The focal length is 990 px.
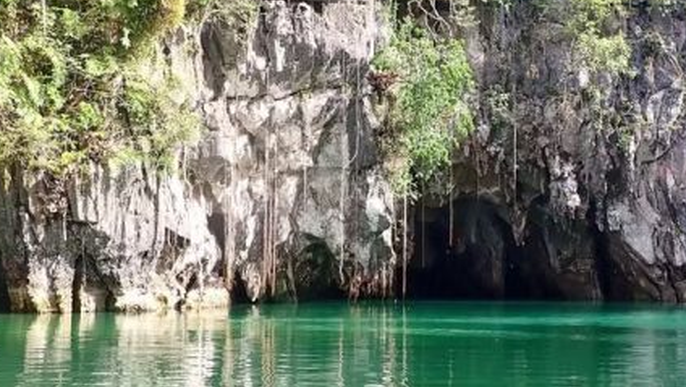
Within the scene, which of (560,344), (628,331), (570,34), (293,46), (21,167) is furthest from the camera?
(570,34)

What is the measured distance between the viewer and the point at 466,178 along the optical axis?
2576cm

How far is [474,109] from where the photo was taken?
2471 cm

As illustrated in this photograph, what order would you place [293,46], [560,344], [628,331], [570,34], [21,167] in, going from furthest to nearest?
[570,34] > [293,46] > [21,167] > [628,331] > [560,344]

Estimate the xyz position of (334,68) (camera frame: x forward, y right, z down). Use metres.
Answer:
(21.15, -0.19, -2.66)

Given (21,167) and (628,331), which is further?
(21,167)

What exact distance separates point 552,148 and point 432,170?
3.54 metres

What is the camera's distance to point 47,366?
28.6 ft

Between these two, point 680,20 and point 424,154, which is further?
point 680,20

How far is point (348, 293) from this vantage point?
82.1ft

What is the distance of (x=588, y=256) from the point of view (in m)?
27.5

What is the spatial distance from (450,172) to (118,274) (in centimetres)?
1019

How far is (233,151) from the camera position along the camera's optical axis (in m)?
20.3

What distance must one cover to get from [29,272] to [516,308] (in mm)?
10553

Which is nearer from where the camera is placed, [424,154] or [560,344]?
[560,344]

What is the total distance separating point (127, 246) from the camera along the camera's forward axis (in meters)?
17.9

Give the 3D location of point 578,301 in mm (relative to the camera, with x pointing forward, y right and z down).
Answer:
(26805, 6454, 2971)

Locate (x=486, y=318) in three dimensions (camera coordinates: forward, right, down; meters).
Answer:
(17.60, 2.57, 2.24)

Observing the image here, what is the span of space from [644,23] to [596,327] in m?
14.1

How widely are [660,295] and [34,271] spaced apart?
16.4m

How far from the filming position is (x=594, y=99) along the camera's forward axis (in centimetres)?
2506

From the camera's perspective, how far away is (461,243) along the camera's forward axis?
29.3m

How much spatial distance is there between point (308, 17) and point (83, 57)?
514 centimetres
